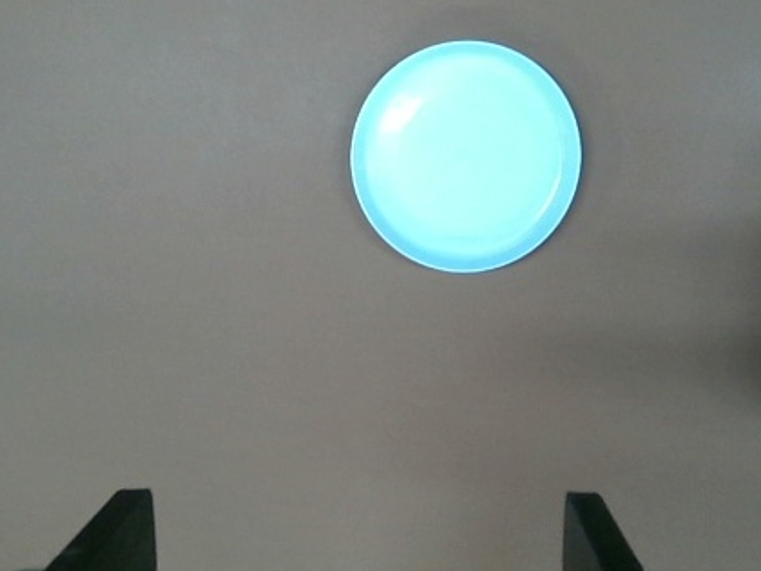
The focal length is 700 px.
- What advance is still needed to bring the fingertips level with the light blue plate located at column 465, row 139?
a: 42 centimetres
b: 28 centimetres
- a: 42 centimetres
- How far must the end effector travel sideways and vertically to aim directly at the light blue plate located at column 465, row 139?
a: 6 centimetres left, then 13 centimetres down
b: 6 centimetres right, then 13 centimetres up
c: 6 centimetres right, then 13 centimetres down
d: 6 centimetres left, then 13 centimetres up
- b: 6 centimetres right, then 13 centimetres up
